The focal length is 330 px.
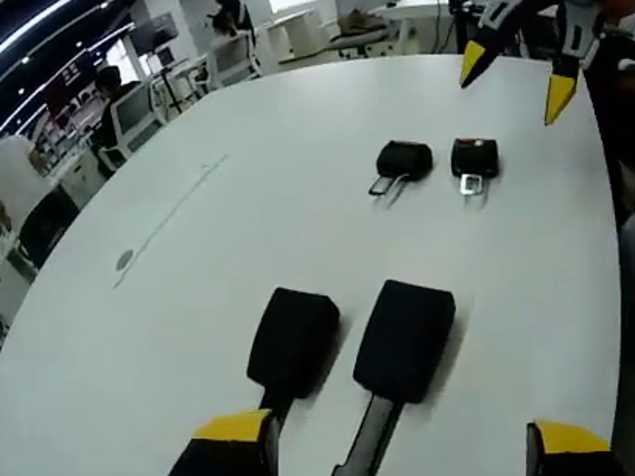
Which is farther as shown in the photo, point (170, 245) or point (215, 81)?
point (215, 81)

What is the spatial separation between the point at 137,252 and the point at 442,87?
0.549 meters

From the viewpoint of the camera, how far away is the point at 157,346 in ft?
0.980

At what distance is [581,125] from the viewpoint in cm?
31.5

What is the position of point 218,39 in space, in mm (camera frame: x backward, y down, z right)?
(-2702, -1911, -1081)

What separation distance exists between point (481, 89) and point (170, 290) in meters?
0.535

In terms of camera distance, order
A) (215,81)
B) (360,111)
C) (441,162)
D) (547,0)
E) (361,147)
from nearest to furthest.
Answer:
(547,0) → (441,162) → (361,147) → (360,111) → (215,81)

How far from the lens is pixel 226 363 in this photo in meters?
0.255

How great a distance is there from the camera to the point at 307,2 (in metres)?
3.851

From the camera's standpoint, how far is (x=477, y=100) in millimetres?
425

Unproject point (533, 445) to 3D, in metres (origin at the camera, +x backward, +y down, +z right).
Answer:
(-0.069, 0.064, 0.062)

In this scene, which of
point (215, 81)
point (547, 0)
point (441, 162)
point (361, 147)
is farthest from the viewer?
point (215, 81)

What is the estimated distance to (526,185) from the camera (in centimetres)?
27.3

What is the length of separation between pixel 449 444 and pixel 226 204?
0.375 meters

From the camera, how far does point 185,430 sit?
0.731 feet

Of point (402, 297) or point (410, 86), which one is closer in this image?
point (402, 297)

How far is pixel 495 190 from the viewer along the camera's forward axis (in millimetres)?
283

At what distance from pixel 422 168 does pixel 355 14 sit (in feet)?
9.566

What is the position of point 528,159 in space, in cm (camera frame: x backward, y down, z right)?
(-29.9, -9.2, 22.5)

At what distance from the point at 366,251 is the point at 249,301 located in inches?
4.55

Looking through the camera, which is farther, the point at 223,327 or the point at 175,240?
the point at 175,240

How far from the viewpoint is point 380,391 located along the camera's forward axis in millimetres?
177

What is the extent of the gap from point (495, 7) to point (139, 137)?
276.7 cm
